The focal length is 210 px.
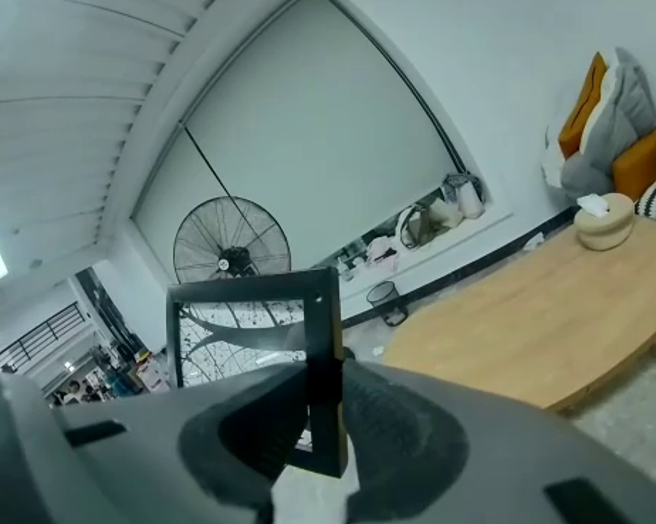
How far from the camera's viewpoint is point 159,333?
279.6 cm

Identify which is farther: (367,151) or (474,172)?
(367,151)

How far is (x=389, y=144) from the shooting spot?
4.443 feet

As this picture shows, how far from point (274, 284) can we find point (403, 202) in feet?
5.123

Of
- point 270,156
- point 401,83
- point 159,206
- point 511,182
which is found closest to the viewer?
point 511,182

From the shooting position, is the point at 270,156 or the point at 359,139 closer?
the point at 359,139

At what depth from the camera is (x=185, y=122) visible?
161.2 centimetres

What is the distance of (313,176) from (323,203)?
0.723 feet

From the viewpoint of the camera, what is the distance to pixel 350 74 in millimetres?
1213

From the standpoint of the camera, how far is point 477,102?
0.919m

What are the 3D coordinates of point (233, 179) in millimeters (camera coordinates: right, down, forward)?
(-829, -725, 1721)

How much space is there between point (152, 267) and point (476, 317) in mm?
3264

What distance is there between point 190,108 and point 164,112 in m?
0.252

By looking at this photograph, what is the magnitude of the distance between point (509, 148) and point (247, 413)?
1602 millimetres

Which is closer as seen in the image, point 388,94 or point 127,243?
point 388,94

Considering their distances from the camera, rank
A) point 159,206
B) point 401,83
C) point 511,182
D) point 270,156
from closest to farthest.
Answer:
point 511,182
point 401,83
point 270,156
point 159,206

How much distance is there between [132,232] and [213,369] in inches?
132.06

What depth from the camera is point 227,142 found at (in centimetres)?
160.4

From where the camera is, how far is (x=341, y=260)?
170.2 centimetres

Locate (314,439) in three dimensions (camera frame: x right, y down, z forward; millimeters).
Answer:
(-8, 104, 104)

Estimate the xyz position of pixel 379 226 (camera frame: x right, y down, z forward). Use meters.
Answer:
(0.395, -0.271, 1.593)

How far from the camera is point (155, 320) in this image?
8.821 feet

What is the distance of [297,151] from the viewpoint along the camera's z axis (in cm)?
151.1
